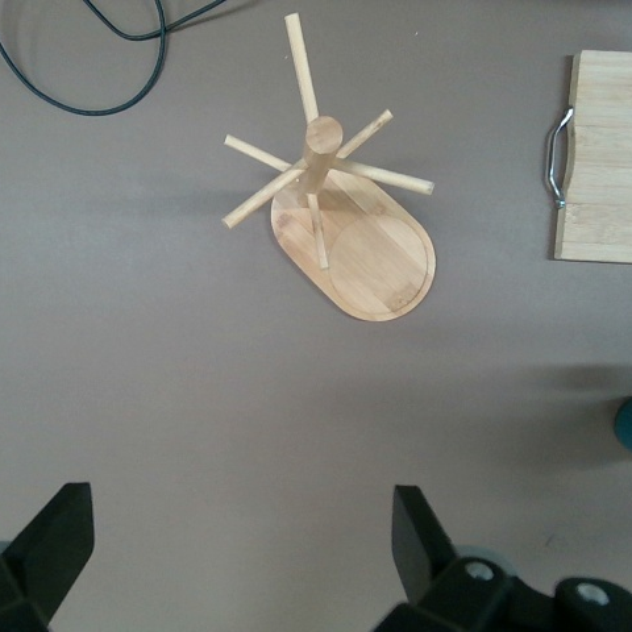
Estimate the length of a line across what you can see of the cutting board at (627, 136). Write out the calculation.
Real span ≈ 23.8 cm
Edges: (623, 261), (631, 53)
Span in pixels = √((631 - 623)² + (261 - 53)²) = 208 px
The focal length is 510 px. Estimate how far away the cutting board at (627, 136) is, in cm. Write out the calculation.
Distance = focal length × real span / span in pixels = 510 × 23.8 / 208 = 58.4 cm
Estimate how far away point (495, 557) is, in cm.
65.8
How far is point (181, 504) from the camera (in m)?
0.657
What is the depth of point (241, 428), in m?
0.647
